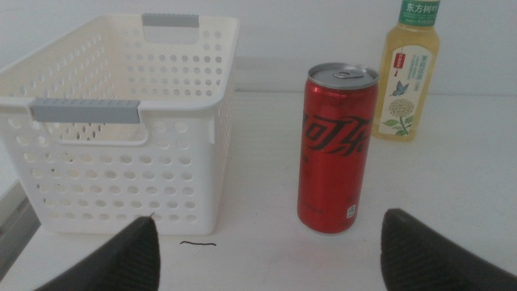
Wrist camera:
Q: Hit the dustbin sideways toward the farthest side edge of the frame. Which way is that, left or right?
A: right
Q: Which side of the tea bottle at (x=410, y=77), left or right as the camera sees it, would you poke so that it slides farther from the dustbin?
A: left
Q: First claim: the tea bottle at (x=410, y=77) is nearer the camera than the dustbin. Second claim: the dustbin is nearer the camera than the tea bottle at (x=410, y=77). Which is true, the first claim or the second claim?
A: the second claim
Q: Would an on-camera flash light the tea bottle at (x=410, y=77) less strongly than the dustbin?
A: yes
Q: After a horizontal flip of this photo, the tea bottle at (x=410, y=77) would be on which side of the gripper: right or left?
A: left
